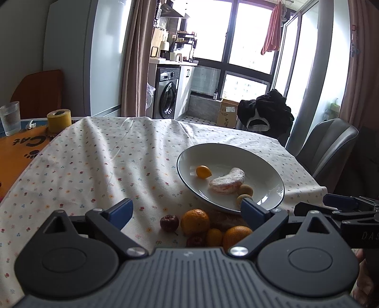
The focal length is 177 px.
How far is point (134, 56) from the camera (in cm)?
105.3
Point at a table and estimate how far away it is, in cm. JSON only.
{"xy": [95, 151], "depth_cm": 34.3}
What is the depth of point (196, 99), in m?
2.837
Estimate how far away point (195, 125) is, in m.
0.575
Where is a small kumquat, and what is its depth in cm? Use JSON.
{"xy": [214, 236], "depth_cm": 21.1}
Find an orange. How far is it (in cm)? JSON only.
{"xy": [195, 221], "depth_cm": 21.4}
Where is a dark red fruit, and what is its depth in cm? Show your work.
Location: (170, 223)
Endpoints: (159, 223), (179, 223)
Size in the image = 179 - 159 = 20 px
Actual size ~ 2.6 cm
Distance = focal length * actual size / size in the image = 177 * 2.6 / 20 = 23.0 cm
